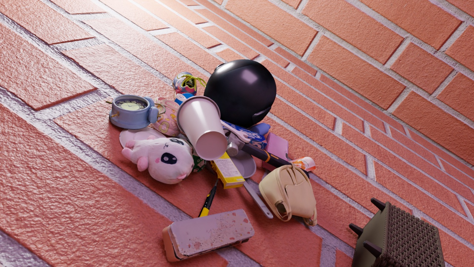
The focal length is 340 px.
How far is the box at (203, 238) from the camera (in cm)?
75.0
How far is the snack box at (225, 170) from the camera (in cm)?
94.5
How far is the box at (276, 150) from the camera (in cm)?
124.5
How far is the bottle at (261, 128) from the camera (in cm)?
133.2
